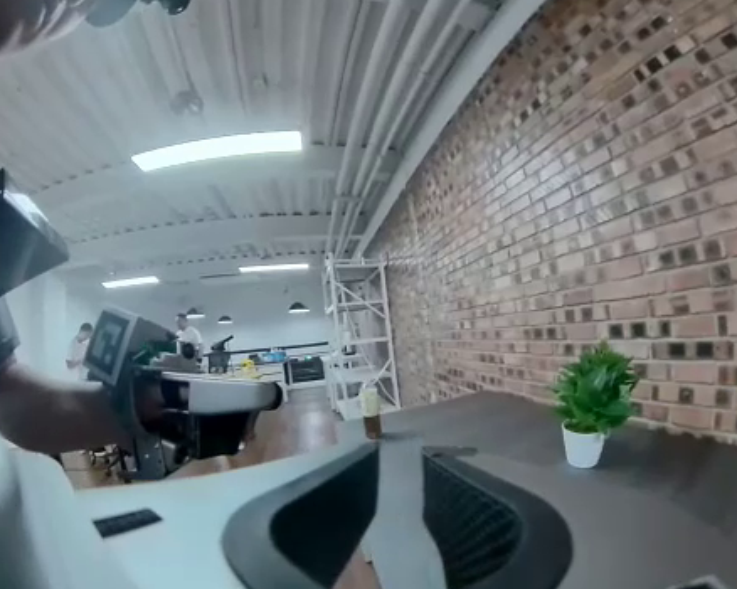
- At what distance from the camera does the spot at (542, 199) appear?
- 806 millimeters
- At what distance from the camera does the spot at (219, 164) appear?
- 2174 millimeters
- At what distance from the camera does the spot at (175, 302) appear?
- 4312 millimeters
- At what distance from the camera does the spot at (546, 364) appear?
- 816 millimeters
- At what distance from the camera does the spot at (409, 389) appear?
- 2318 millimeters
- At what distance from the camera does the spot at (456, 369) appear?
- 1473 millimeters
